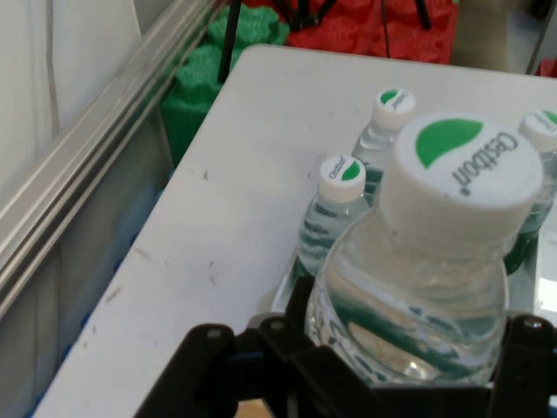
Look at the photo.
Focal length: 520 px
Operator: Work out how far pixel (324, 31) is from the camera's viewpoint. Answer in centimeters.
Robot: 94.2 cm.
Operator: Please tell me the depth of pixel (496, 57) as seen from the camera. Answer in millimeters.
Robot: 1828 mm.
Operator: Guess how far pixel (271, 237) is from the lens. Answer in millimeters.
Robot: 568 mm.
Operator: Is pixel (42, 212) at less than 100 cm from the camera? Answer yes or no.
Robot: Yes.
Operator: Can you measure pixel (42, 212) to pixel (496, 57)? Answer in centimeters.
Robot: 166.9 cm.
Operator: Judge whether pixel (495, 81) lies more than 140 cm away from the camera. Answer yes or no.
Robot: No.
